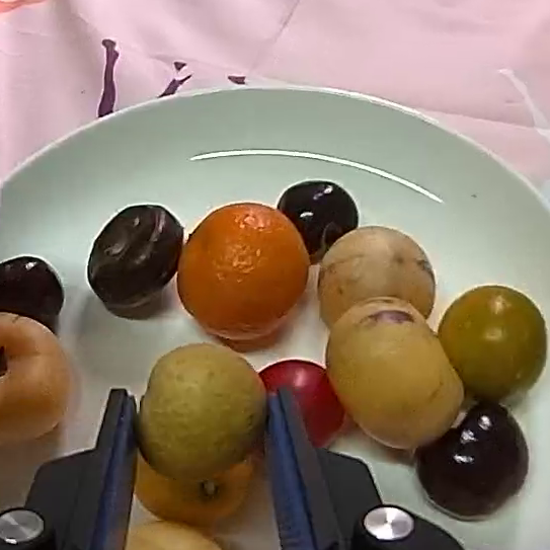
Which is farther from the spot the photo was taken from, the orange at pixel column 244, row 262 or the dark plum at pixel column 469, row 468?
orange

